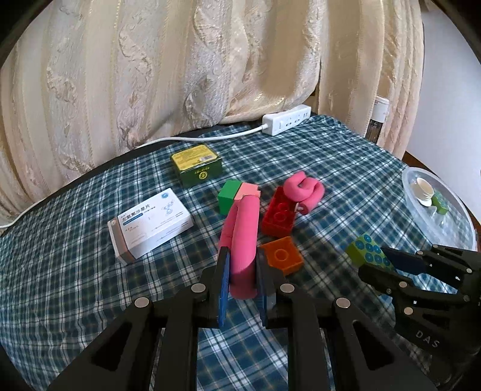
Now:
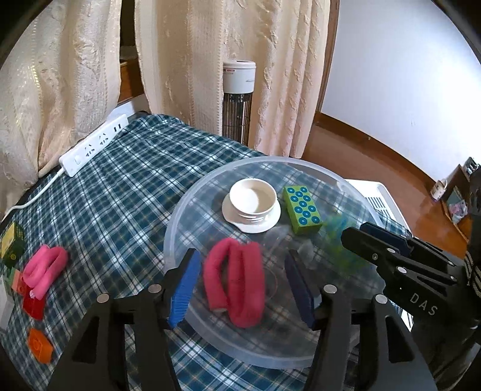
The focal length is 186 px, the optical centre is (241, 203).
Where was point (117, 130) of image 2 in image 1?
[305, 117]
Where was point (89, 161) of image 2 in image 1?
[287, 130]
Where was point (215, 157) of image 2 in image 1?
[391, 162]
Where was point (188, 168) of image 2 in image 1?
[383, 163]
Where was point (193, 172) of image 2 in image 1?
[386, 166]
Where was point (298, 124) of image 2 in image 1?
hidden
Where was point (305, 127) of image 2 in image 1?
hidden
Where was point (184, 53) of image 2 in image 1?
[351, 77]
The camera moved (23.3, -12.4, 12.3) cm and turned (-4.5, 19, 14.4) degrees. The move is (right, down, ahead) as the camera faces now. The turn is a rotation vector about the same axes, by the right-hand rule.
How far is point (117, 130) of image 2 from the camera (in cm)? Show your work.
Match in image 1: (305, 117)
Lens distortion: too large to triangulate
Depth by eye ~ 32.3 cm
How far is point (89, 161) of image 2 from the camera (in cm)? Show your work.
Match in image 1: (287, 130)
Lens distortion: too large to triangulate
Depth by eye ~ 27.7 cm
